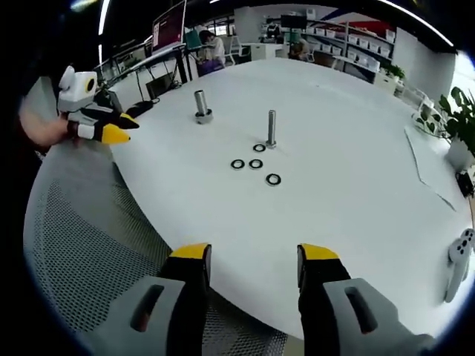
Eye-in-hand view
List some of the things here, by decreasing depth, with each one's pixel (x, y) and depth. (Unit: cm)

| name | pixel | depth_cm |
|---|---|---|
| black metal washer | [260, 148] | 24.0 |
| silver metal bolt | [271, 142] | 23.5 |
| black metal washer | [237, 164] | 22.2 |
| black metal washer | [256, 164] | 22.0 |

